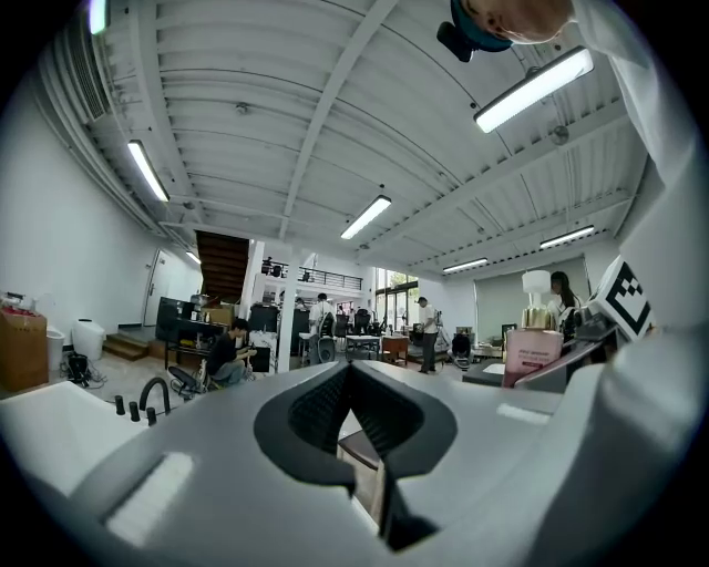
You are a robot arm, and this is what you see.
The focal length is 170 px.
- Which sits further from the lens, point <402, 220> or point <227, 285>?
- point <227, 285>
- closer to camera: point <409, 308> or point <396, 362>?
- point <396, 362>
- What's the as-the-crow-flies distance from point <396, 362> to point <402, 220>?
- 3.45 m
